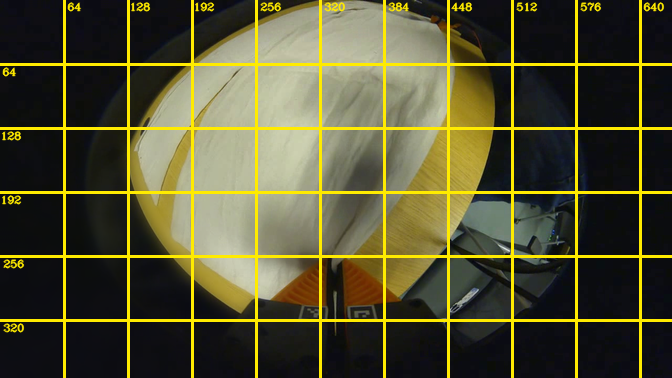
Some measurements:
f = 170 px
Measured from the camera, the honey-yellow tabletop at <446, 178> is 11.8 cm away.
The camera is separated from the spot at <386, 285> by 12.6 cm.
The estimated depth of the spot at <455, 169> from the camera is 11.7 cm.
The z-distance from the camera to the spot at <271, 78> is 12.2 cm.
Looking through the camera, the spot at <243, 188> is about 12.6 cm away.
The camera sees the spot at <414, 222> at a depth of 12.1 cm.
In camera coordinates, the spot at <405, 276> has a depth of 12.4 cm.
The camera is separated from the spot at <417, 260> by 12.3 cm.
